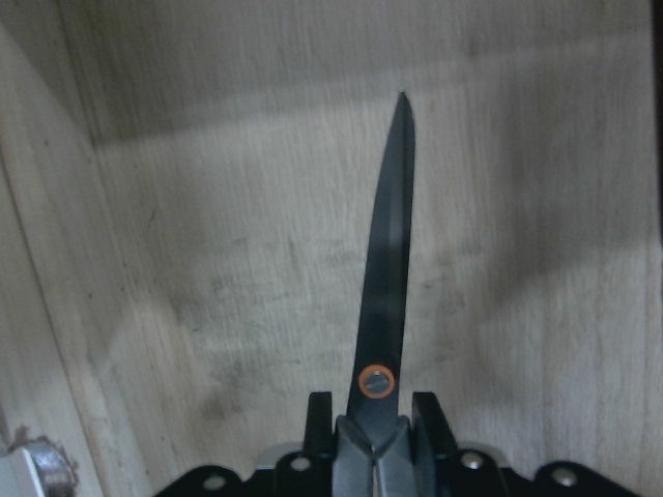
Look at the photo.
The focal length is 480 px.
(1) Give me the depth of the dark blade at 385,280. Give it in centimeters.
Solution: The dark blade at 385,280 sits about 14cm away.
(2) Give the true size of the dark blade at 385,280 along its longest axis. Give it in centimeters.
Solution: 11cm or so.
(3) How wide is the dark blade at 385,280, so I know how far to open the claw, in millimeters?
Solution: About 12mm across.
